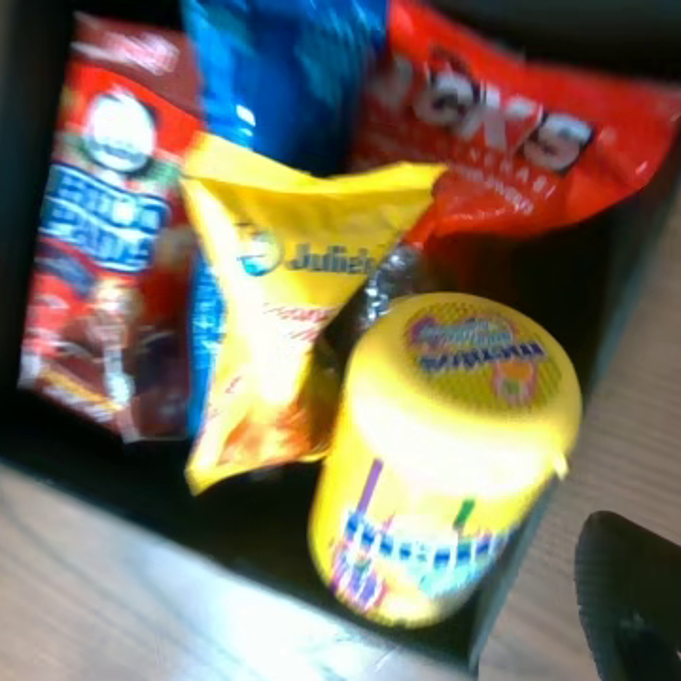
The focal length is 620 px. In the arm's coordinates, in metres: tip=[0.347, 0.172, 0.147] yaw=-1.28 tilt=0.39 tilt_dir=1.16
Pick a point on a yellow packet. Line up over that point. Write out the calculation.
Yellow packet: pixel (299, 233)
Going straight down, the gripper lands at: (346, 434)
Gap right in the image ≈ -0.014 m
Gap up in the image ≈ 0.049 m
Image right, in the arm's axes = (cos(yaw), sin(yaw)) = (cos(-1.28), sin(-1.28)) = (0.287, -0.958)
Image up, in the arm's axes = (-sin(yaw), cos(yaw)) = (0.958, 0.287)
Move = gap right * image right + gap up * image up = -0.014 * (0.287, -0.958) + 0.049 * (0.958, 0.287) = (0.043, 0.027) m
Goal = tip + move = (0.347, 0.172) + (0.043, 0.027) = (0.390, 0.199) m
Distance to move = sqrt(0.043^2 + 0.027^2) = 0.051 m
Lined up before the move (within 0.02 m)? 0.051 >= 0.02, so no
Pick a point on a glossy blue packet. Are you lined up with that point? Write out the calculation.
Glossy blue packet: pixel (286, 50)
Going straight down, the gripper lands at: (346, 434)
Gap right in the image ≈ -0.027 m
Gap up in the image ≈ 0.101 m
Image right, in the arm's axes = (cos(yaw), sin(yaw)) = (cos(-1.28), sin(-1.28)) = (0.287, -0.958)
Image up, in the arm's axes = (-sin(yaw), cos(yaw)) = (0.958, 0.287)
Move = gap right * image right + gap up * image up = -0.027 * (0.287, -0.958) + 0.101 * (0.958, 0.287) = (0.089, 0.055) m
Goal = tip + move = (0.347, 0.172) + (0.089, 0.055) = (0.436, 0.227) m
Distance to move = sqrt(0.089^2 + 0.055^2) = 0.105 m
Lined up (within 0.02 m)? 0.105 >= 0.02, so no
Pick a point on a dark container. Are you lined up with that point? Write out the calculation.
Dark container: pixel (664, 38)
Going straight down, the gripper lands at: (346, 434)
Gap right in the image ≈ 0.085 m
Gap up in the image ≈ 0.111 m
Image right, in the arm's axes = (cos(yaw), sin(yaw)) = (cos(-1.28), sin(-1.28)) = (0.287, -0.958)
Image up, in the arm's axes = (-sin(yaw), cos(yaw)) = (0.958, 0.287)
Move = gap right * image right + gap up * image up = 0.085 * (0.287, -0.958) + 0.111 * (0.958, 0.287) = (0.131, -0.050) m
Goal = tip + move = (0.347, 0.172) + (0.131, -0.050) = (0.478, 0.122) m
Distance to move = sqrt(0.131^2 + (-0.050)^2) = 0.140 m
Lined up (within 0.02 m)? 0.140 >= 0.02, so no
